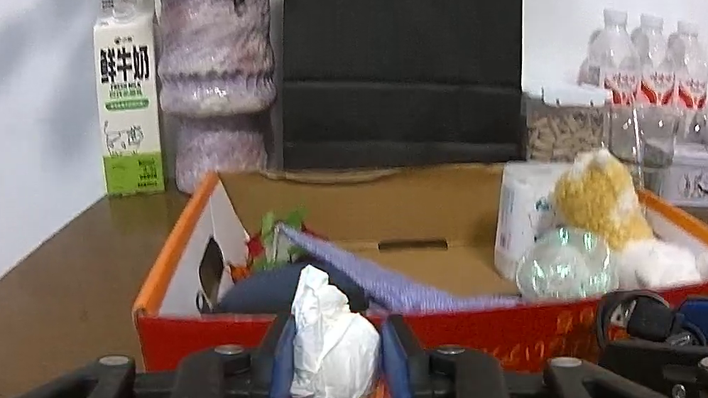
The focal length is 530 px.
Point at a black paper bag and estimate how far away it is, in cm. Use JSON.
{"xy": [402, 0], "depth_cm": 53.1}
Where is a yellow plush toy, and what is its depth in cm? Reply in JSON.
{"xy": [596, 196], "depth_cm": 31.0}
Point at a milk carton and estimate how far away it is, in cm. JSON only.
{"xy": [123, 33], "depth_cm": 55.5}
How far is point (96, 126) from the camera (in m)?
0.689
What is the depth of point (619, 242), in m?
0.308
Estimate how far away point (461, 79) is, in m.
0.547
